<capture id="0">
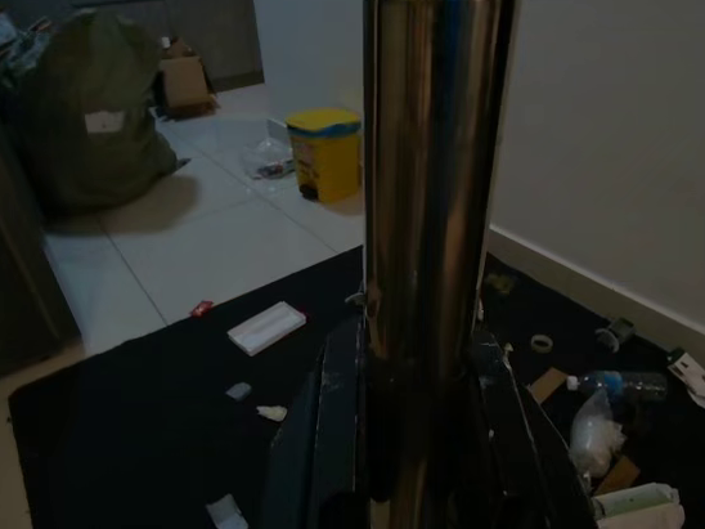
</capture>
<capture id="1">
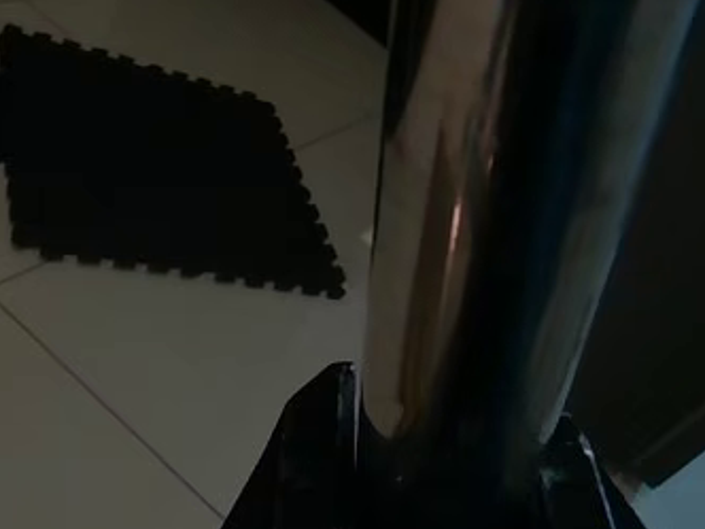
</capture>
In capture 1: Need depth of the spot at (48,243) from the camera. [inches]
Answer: 41.1 in
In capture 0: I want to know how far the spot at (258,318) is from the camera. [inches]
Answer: 46.6 in
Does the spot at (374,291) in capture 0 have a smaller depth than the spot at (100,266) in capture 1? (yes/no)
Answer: Yes
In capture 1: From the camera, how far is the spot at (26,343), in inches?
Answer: 36.9 in
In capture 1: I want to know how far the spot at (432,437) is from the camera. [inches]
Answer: 2.7 in
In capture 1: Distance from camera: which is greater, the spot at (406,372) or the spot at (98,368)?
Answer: The spot at (98,368)
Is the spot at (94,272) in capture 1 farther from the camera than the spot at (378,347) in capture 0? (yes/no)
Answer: Yes
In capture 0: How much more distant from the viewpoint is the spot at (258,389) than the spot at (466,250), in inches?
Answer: 37.0 in
